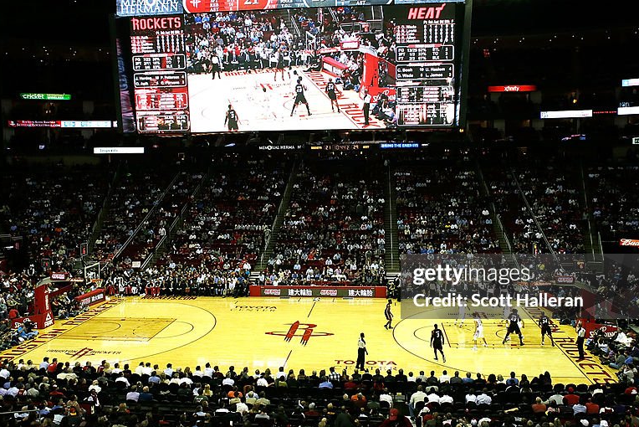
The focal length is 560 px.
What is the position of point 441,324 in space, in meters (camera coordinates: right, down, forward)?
(5.35, 4.85, 24.96)

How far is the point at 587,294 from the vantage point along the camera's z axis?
2534cm

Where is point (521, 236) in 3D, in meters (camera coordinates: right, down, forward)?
(12.62, 1.42, 35.30)

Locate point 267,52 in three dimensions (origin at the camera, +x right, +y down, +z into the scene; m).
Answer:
(-2.68, -8.27, 28.53)

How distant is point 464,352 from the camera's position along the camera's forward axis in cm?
2076

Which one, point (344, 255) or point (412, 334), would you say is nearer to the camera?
point (412, 334)

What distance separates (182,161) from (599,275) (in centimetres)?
3285

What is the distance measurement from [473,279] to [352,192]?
46.8 ft

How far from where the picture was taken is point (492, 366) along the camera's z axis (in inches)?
756

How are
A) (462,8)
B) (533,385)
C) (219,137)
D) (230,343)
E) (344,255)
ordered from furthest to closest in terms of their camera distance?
(219,137) > (344,255) > (462,8) > (230,343) > (533,385)

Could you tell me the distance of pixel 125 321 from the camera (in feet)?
85.6

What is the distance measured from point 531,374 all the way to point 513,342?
397cm

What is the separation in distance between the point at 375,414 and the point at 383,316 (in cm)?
1349

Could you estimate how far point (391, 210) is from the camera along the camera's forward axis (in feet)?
129

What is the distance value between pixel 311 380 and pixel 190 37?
66.2ft

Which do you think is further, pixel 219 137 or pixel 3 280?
pixel 219 137

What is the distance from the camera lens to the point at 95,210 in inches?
1620

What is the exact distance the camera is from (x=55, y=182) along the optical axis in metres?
44.4

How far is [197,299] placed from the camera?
101ft

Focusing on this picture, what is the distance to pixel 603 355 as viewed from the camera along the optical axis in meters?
19.9

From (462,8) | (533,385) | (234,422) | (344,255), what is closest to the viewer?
(234,422)

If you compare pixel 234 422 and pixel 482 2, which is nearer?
pixel 234 422

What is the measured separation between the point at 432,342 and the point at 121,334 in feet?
42.1
